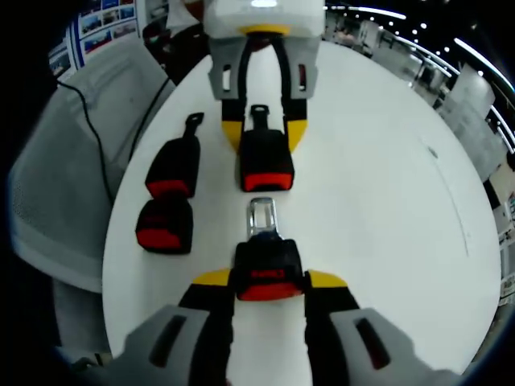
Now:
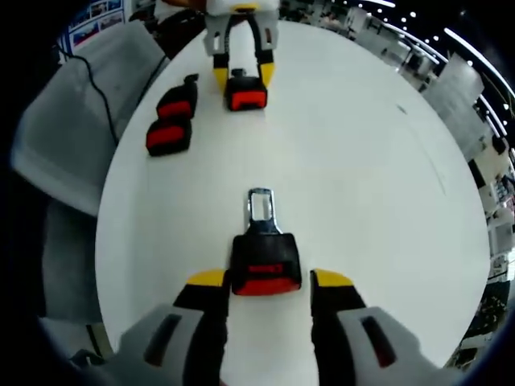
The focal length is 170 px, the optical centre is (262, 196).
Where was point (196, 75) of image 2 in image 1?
[202, 116]
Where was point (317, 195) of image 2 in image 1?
hidden
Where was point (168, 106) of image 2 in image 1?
[159, 183]
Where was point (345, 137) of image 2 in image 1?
[381, 219]
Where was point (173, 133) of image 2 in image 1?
[166, 233]
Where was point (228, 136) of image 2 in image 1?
[239, 230]
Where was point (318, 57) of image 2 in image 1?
[345, 85]
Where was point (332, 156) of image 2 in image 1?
[365, 253]
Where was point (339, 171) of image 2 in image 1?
[369, 273]
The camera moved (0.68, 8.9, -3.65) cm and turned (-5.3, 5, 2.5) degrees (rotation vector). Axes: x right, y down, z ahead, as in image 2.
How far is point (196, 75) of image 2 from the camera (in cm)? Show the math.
Same point in image 1: (202, 116)
Lens distortion: too large to triangulate
Depth by eye ≈ 24.4 cm
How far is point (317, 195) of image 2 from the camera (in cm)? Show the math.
Same point in image 1: hidden, so can't triangulate
Depth by eye ≈ 16.9 cm
